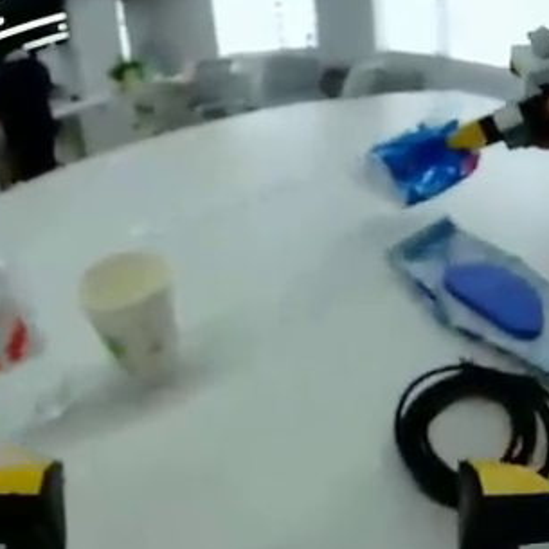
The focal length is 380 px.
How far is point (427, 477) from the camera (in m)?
0.184
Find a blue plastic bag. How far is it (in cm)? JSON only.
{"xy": [416, 164], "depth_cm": 34.9}
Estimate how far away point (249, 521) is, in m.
0.185
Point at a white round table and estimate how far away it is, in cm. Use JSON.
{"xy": [263, 222], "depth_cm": 45.9}
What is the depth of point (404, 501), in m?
0.182
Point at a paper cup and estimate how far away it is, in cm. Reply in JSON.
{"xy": [130, 312], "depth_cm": 22.6}
